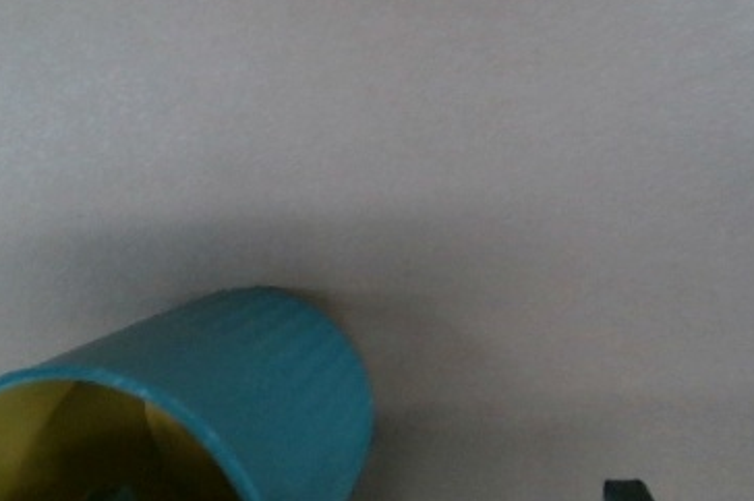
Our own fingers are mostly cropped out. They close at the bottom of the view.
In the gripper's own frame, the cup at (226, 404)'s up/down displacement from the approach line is 2.0 cm up.
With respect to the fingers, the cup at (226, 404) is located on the left.
